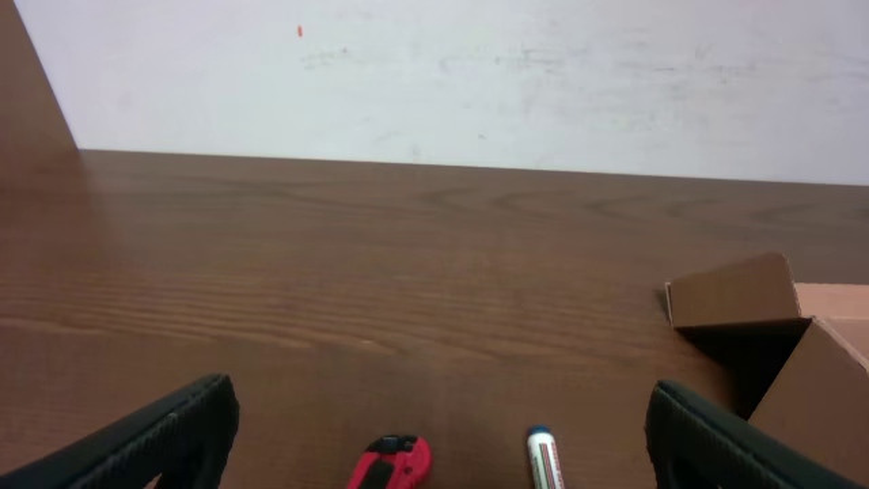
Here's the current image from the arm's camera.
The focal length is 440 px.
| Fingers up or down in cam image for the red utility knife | down |
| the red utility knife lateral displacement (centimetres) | left: 2.3 |
